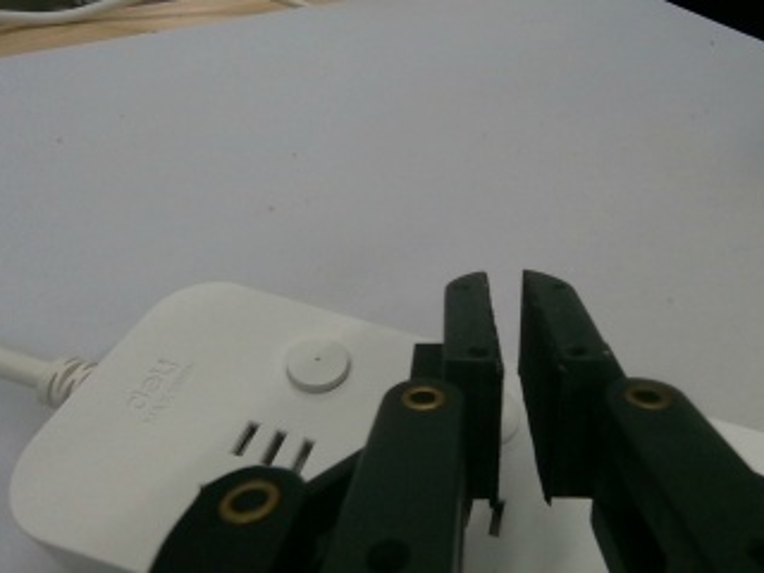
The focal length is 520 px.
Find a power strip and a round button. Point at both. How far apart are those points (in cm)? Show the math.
Power strip: pixel (244, 378), depth ~ 11.7 cm
Round button: pixel (318, 361), depth ~ 12.1 cm
Difference in the image plane ~ 1.6 cm
Depth difference = 12.1 - 11.7 = 0.4 cm
Total distance = sqrt(difference in the image plane**2 + depth difference**2) = sqrt(1.6**2 + 0.4**2) = 1.6 cm
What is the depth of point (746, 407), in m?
0.168
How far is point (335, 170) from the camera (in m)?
0.224
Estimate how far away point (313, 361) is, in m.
0.121
